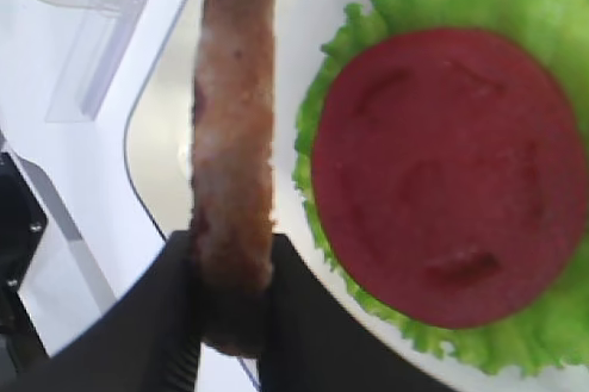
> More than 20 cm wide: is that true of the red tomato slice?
nope
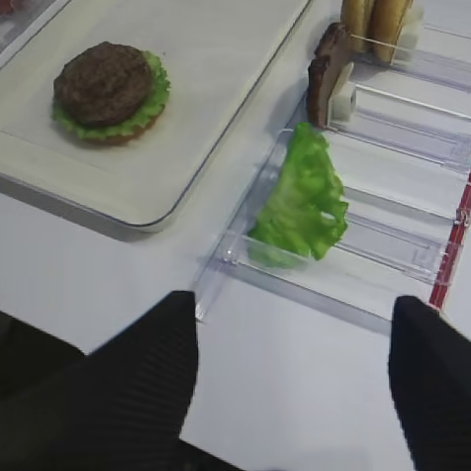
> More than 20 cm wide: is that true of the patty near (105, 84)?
nope
